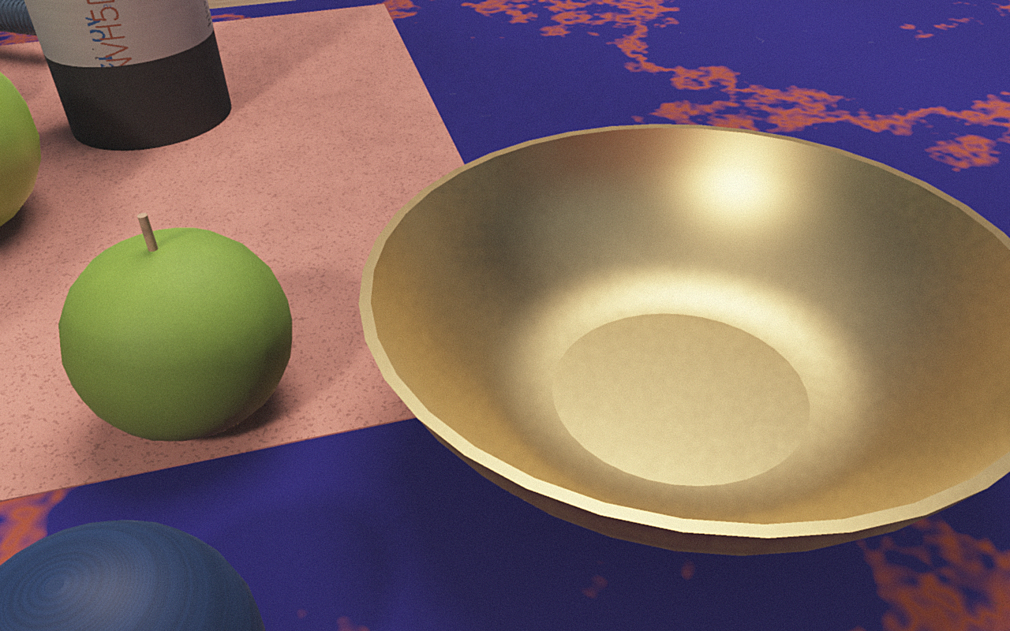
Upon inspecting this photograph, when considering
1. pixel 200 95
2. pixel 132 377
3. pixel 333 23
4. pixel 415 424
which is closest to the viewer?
pixel 132 377

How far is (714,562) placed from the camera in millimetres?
208

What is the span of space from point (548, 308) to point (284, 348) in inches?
3.40

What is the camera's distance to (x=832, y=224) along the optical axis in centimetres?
27.4

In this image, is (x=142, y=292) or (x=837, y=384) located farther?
(x=837, y=384)

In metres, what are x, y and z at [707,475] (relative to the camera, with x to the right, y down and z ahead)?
(0.053, 0.042, 0.224)

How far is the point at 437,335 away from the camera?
0.243 meters

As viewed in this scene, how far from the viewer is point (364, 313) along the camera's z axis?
0.212m

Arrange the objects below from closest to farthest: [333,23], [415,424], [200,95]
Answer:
[415,424]
[200,95]
[333,23]

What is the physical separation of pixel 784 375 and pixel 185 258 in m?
0.172

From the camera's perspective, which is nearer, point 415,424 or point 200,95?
point 415,424

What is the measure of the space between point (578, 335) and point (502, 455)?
0.226ft

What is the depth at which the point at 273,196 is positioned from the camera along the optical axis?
358 mm

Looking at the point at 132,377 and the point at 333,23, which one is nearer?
the point at 132,377

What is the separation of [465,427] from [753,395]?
0.289 feet

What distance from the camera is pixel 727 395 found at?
248mm

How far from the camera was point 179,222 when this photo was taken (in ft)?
1.124

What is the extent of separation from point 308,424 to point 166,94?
0.702 feet

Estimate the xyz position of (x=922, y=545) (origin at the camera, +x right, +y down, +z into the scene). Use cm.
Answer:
(10.3, 5.7, 21.0)

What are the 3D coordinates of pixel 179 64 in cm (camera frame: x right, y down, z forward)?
(-14.7, -11.3, 38.5)

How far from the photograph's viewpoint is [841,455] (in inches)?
8.90

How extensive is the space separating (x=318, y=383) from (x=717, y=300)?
0.132 m

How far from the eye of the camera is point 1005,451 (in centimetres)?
17.4
